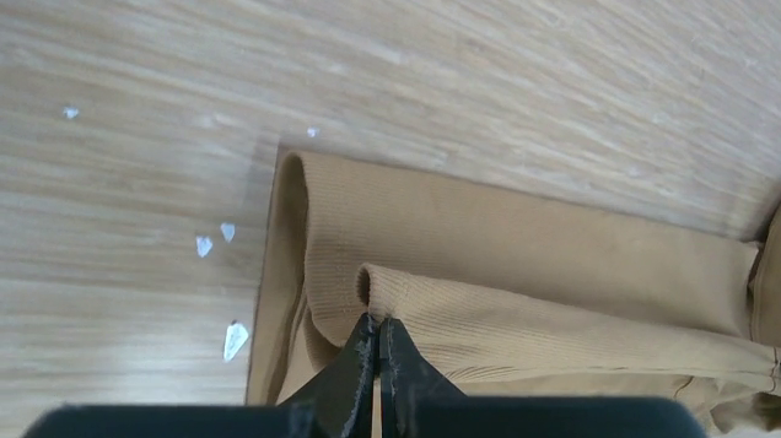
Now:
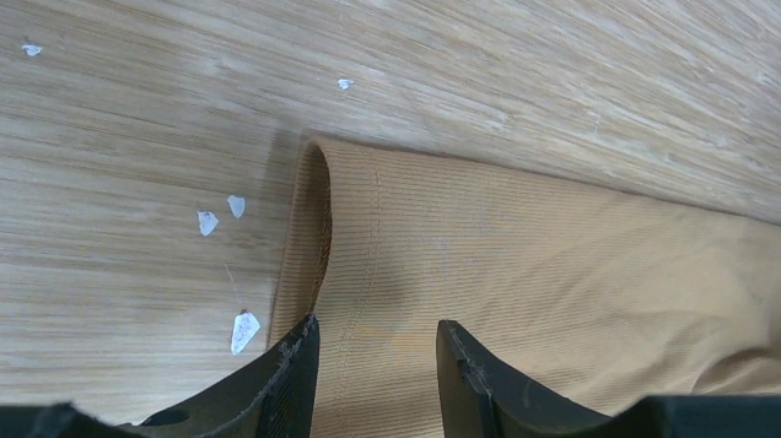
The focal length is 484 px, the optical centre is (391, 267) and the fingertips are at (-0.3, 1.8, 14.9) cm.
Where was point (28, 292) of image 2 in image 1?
[56, 307]
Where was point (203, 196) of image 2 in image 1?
[200, 224]
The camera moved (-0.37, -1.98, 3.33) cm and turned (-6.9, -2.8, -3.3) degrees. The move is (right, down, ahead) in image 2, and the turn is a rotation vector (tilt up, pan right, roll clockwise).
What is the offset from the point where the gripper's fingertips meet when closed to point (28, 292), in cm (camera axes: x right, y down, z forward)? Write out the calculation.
In image 1: (56, 307)
Lens distortion: small
With the camera's turn undone = (56, 307) rotated by (6.9, 2.8, 3.3) degrees = (90, 230)
Parallax in x = 90 − 28 = 62 px
Pixels from centre = 90 − 391 = -301 px
Depth = (focal length × move right − pixels from centre × move ahead) ÷ parallax = (484 × (-0.37) − (-301) × 3.33) ÷ 62 = (-179.08 − (-1002.33)) ÷ 62 = 823.25 ÷ 62 = 13.3 cm
Right of the camera = (x − centre x) × depth ÷ focal length = (28 − 391) × 13.3 ÷ 484 = -10.0 cm
Down from the camera = (y − centre y) × depth ÷ focal length = (292 − 267) × 13.3 ÷ 484 = 0.7 cm
Offset = (right, down, depth) − fingertips = (-10.0, 0.7, 13.3) − (-0.3, 1.8, 14.9) = (-9.7, -1.1, -1.6) cm
Would the fingertips close on that exact spot? no
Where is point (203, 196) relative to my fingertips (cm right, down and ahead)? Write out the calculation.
In image 1: (200, 224)
Lens distortion: small
With the camera's turn undone = (200, 224) rotated by (6.9, 2.8, 3.3) degrees = (228, 155)
Parallax in y = 155 − 196 = -41 px
Pixels from centre = 155 − 267 = -112 px
Depth = (focal length × move down − pixels from centre × move ahead) ÷ parallax = (484 × (-1.98) − (-112) × 3.33) ÷ (-41) = (-958.32 − (-372.96)) ÷ (-41) = -585.36 ÷ (-41) = 14.3 cm
Right of the camera = (x − centre x) × depth ÷ focal length = (203 − 391) × 14.3 ÷ 484 = -5.6 cm
Down from the camera = (y − centre y) × depth ÷ focal length = (196 − 267) × 14.3 ÷ 484 = -2.1 cm
Offset = (right, down, depth) − fingertips = (-5.6, -2.1, 14.3) − (-0.3, 1.8, 14.9) = (-5.3, -3.9, -0.6) cm
Would the fingertips close on that exact spot? no
